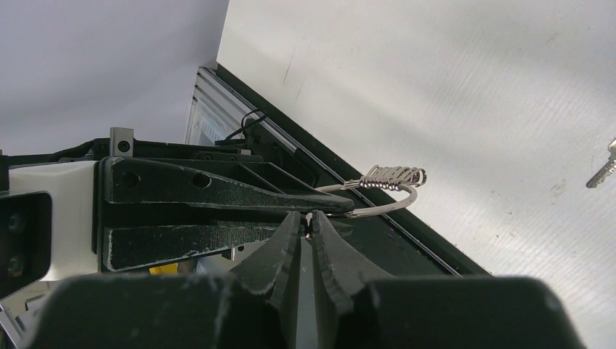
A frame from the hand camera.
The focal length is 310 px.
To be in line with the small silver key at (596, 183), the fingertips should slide 10.1 in right.
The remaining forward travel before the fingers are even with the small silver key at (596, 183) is 3.5 in.
